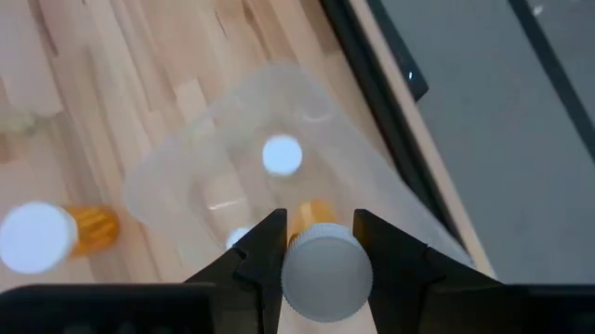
the bottle located at [325, 267] compared to point [279, 125], nearer ... the bottle located at [325, 267]
extra camera distance point [587, 128] compared to point [427, 139] ... 82.4 centimeters
Euclidean distance point [382, 108] to the bottle located at [325, 267] ... 20.9 centimeters
viewer distance to point [19, 267] ... 19.1 centimeters
depth margin point [590, 138] over point [46, 219] ... 88.9 centimeters
point [382, 108] depth (from camera) ... 26.3 centimeters
